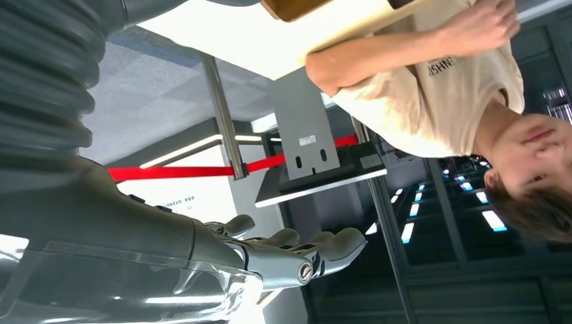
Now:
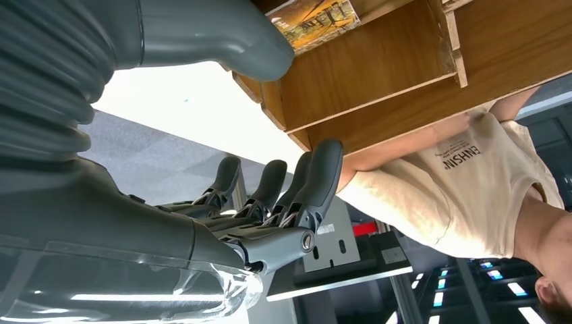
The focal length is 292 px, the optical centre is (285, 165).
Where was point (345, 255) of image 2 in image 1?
[325, 162]
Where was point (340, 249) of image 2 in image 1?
[321, 157]
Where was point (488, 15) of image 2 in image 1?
out of view
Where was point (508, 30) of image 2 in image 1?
out of view
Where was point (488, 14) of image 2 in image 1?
out of view
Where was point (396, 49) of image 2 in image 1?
out of view
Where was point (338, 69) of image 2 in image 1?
out of view
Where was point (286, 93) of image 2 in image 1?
out of view
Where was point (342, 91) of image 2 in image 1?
out of view
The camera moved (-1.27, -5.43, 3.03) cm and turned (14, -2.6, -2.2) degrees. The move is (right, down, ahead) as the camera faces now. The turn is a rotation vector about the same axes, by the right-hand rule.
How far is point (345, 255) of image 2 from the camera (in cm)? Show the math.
Match in image 1: (325, 162)
Lens distortion: small
Without the rotation = (325, 162) rotated by (-14, 2.6, 2.2) degrees = (339, 237)
Shift in y = 237 - 255 = -18 px
Pixels from centre = 237 - 165 = 72 px
Depth = (focal length × move down - pixels from centre × move ahead) / shift = (292 × (-5.43) - 72 × 3.03) / (-18) = (-1585.56 - 218.16) / (-18) = -1803.72 / (-18) = 100.2 cm
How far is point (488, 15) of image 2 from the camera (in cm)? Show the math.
Match in image 1: out of view, so can't triangulate
Depth by eye ≈ 16.2 cm
